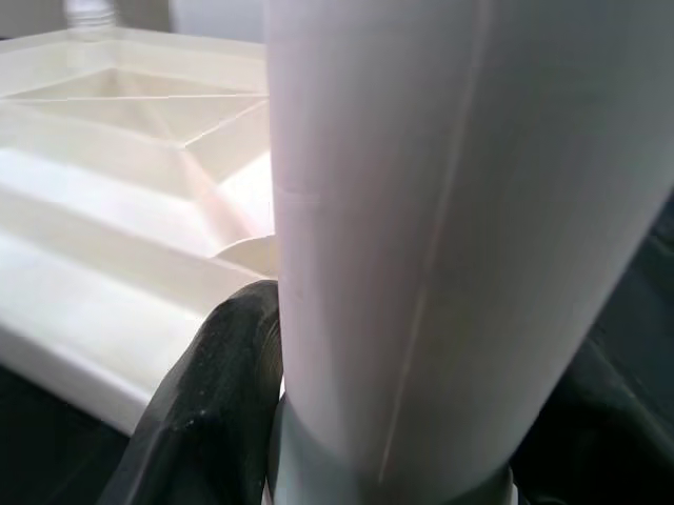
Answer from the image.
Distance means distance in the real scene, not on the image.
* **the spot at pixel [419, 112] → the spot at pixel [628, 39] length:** 19 mm
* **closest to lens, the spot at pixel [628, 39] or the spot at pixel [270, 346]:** the spot at pixel [628, 39]
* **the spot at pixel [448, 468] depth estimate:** 56 mm
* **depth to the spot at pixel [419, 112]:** 46 mm
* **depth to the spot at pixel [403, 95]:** 46 mm
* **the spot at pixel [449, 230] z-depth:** 51 mm
